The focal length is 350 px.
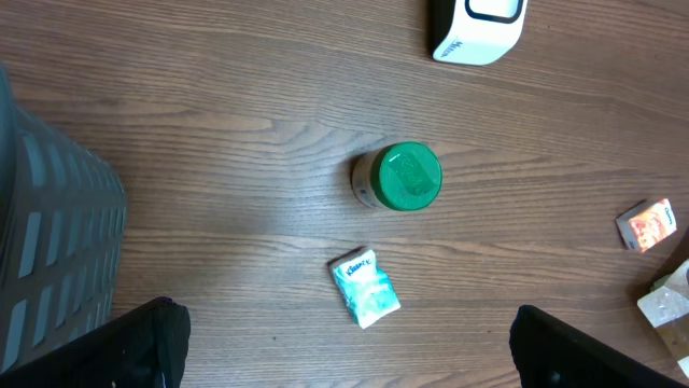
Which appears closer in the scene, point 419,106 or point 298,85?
point 298,85

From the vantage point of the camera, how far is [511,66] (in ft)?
1.511

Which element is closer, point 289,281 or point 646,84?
point 289,281

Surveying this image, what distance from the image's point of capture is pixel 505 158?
0.457 meters

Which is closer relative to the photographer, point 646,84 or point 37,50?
point 37,50

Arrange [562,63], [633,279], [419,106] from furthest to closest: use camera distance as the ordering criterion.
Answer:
[633,279]
[562,63]
[419,106]

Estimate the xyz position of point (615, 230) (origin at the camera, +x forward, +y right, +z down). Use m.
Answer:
(0.510, 0.398, 0.052)

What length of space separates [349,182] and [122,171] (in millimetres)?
229

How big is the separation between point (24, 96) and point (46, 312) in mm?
255

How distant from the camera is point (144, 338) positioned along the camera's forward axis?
0.079 metres

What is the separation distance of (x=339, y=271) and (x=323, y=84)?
0.672ft

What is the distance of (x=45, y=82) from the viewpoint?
31.9 cm

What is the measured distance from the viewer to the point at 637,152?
524mm

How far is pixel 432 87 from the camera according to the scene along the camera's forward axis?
42.8 centimetres

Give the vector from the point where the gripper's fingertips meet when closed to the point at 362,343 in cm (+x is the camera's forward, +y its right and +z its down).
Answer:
(30.6, 2.0, 13.7)

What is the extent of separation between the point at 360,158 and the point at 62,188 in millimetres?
278

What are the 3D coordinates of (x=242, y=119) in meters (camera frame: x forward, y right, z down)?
(0.366, -0.108, -0.079)

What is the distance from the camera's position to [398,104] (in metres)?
0.415

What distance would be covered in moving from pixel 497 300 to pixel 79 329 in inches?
17.25

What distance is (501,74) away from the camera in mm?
456

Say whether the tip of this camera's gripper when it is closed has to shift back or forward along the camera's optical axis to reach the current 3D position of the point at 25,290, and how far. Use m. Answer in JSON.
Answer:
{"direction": "forward", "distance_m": 0.045}

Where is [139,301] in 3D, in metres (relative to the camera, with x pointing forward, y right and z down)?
(0.339, -0.201, 0.104)

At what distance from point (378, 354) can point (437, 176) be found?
222 millimetres

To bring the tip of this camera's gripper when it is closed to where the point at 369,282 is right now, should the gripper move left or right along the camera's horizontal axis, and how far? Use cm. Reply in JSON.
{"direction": "right", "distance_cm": 2.7}

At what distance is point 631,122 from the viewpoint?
1.705 feet

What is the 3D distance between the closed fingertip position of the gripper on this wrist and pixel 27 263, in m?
0.136

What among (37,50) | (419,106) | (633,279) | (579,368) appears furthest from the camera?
(633,279)
